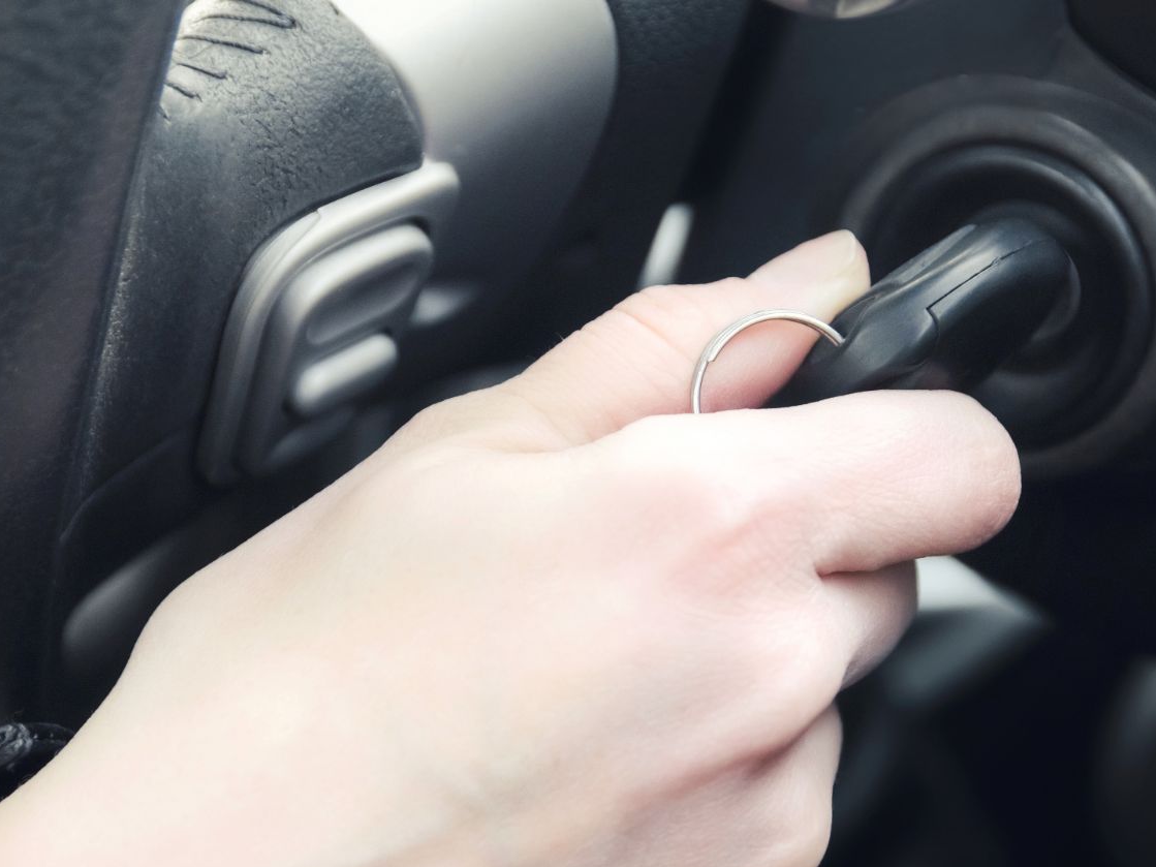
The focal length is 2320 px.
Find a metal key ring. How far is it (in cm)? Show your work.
Location: (746, 327)
Endpoints: (688, 388), (811, 316)
Size in the image = √((811 − 688)² + (388 − 316)²) = 143 px
True size ≈ 1.6 cm
Depth = focal length × true size / size in the image = 2320 × 1.6 / 143 = 26.0 cm
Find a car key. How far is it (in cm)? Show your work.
Location: (944, 312)
Endpoints: (770, 404), (1063, 253)
Size in the image = √((1063 − 770)² + (404 − 253)²) = 330 px
True size ≈ 3.8 cm
Depth = focal length × true size / size in the image = 2320 × 3.8 / 330 = 26.7 cm
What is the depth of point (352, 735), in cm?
23.7
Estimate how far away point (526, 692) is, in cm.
23.6
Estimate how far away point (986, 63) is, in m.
0.31
